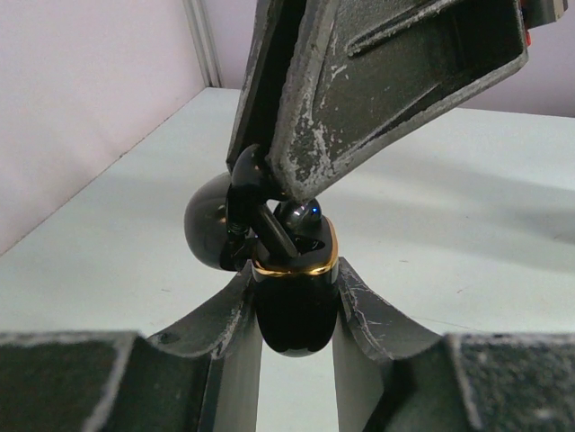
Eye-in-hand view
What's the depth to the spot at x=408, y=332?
3.0 inches
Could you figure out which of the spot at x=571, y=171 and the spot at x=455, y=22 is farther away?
The spot at x=571, y=171
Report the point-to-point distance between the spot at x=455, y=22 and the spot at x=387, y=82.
1.2 inches
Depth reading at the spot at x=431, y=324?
13.8 inches
